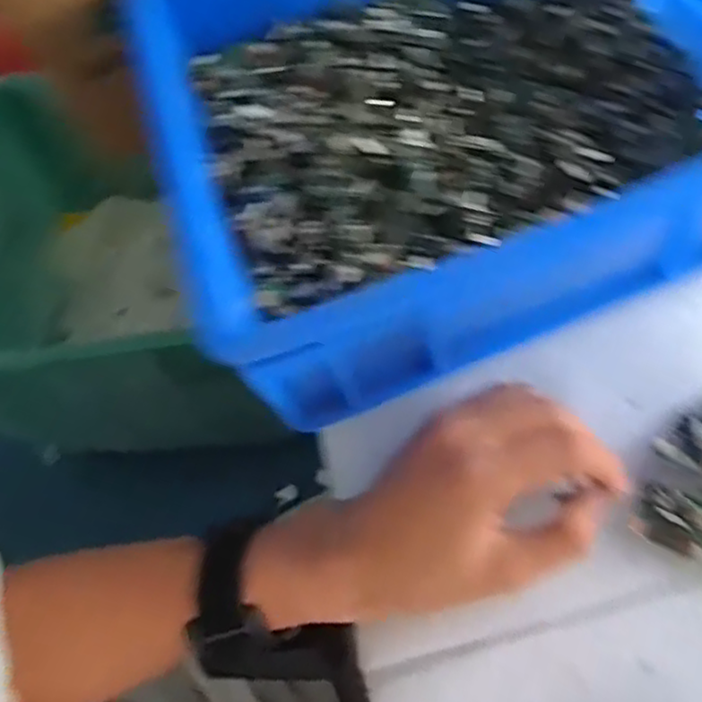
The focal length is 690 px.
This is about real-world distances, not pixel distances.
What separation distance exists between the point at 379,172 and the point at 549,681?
0.266 meters

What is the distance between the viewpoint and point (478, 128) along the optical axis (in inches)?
16.42

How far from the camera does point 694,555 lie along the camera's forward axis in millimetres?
341

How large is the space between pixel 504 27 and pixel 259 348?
11.20 inches

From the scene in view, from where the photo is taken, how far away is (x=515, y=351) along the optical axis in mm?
398

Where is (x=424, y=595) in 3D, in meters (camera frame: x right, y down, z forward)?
(0.035, 0.101, 0.331)

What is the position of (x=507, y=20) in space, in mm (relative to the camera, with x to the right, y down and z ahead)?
(107, -228, 433)

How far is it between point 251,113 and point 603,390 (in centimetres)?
25.0

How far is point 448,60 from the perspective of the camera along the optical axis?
437 mm

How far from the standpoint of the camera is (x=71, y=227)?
3.614 ft

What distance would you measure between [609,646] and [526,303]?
6.52 inches

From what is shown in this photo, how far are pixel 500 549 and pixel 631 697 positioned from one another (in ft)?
0.291

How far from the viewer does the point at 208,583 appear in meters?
0.358

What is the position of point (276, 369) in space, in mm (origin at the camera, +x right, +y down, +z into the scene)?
(-31, 4, 324)

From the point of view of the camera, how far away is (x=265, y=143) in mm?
388

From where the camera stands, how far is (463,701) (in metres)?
0.344

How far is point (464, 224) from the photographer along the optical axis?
0.344 m

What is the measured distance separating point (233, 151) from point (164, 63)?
6.0 centimetres
